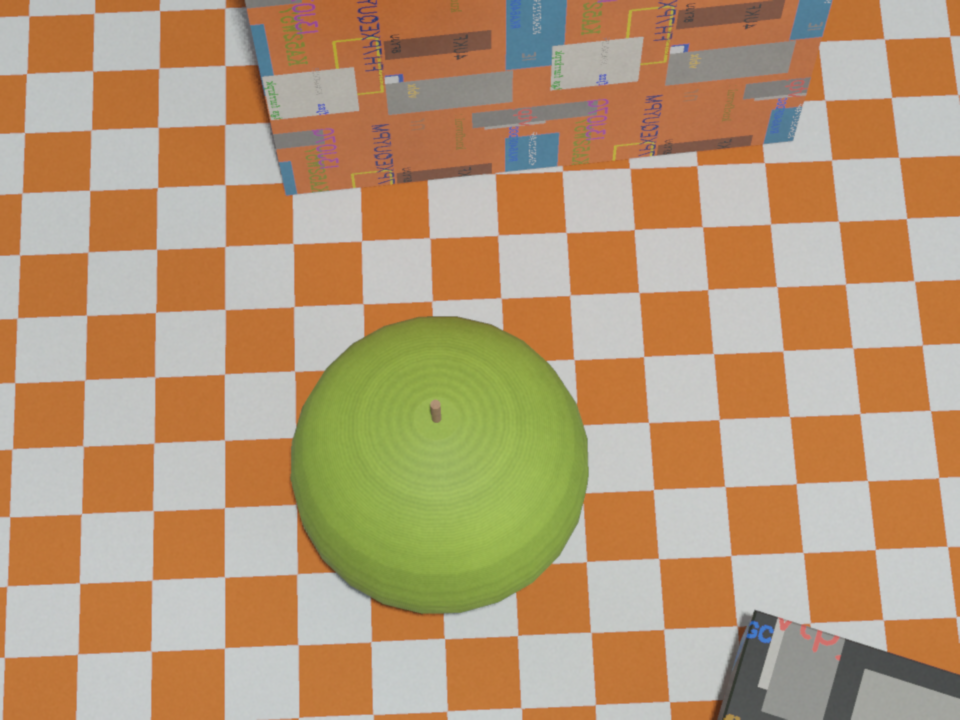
The range from the camera to pixel (x=668, y=39) is 583 mm.
The scene depth at pixel (x=669, y=114) is 624 mm.
Pixel (x=438, y=330) lies at roughly 560 mm from the camera.
